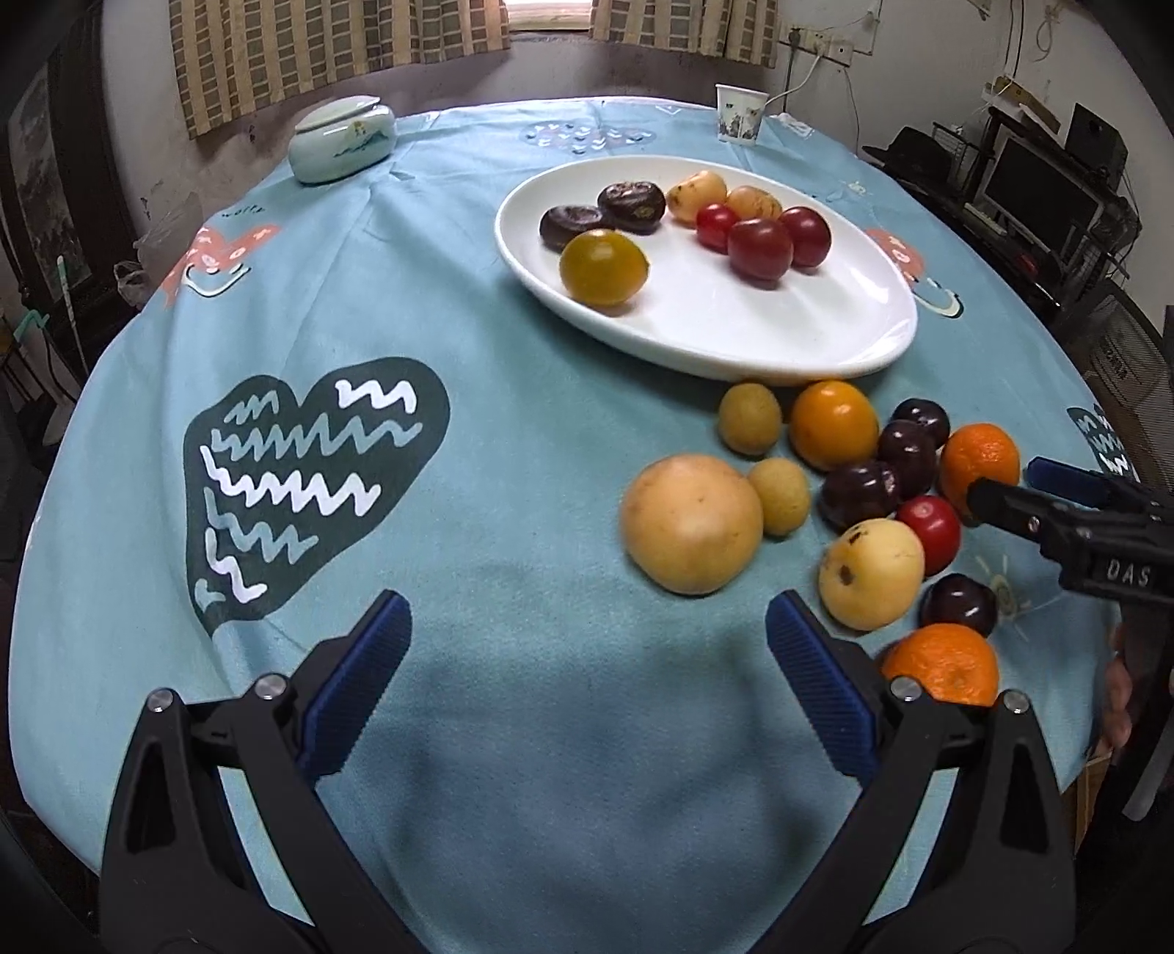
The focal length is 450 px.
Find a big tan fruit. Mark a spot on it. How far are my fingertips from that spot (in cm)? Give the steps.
Where the fingertips would meet: at (585, 583), depth: about 13.1 cm
Big tan fruit: at (690, 523), depth: about 12.7 cm
Forward = object depth - fingertip depth = 12.7 - 13.1 = -0.4 cm
Right of the fingertips: about 3.0 cm
Down from the fingertips: about -1.8 cm
Total distance = sqrt(forward^2 + right^2 + down^2) = sqrt((-0.4)^2 + 3.0^2 + (-1.8)^2) = 3.5 cm
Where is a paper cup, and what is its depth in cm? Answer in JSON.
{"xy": [739, 112], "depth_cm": 42.0}
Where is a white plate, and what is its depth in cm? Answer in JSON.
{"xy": [734, 331], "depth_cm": 21.3}
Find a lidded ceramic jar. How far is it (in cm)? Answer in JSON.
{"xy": [342, 140], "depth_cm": 33.8}
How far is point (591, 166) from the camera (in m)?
0.28
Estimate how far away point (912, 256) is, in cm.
30.3
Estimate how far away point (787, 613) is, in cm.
9.9
